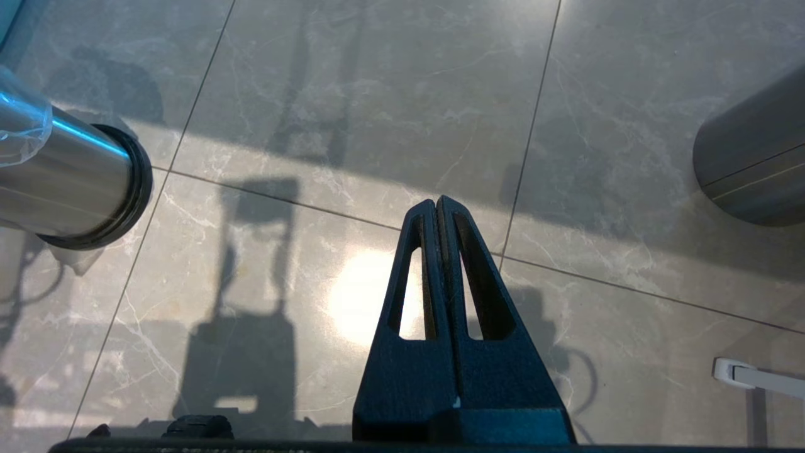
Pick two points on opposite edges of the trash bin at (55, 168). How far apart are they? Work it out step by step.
Real size ≈ 18.2 cm
Edge pixels: (23, 229), (82, 120)
Size in pixels = √((82 - 23)² + (229 - 120)²) = 124 px
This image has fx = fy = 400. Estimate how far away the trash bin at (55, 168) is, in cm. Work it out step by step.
Depth = focal length × real size / size in pixels = 400 × 18.2 / 124 = 58.7 cm
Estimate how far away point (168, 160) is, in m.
0.711
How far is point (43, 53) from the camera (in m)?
0.755
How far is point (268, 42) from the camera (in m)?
0.740
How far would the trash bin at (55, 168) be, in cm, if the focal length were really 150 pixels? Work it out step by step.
Depth = focal length × real size / size in pixels = 150 × 18.2 / 124 = 22.0 cm
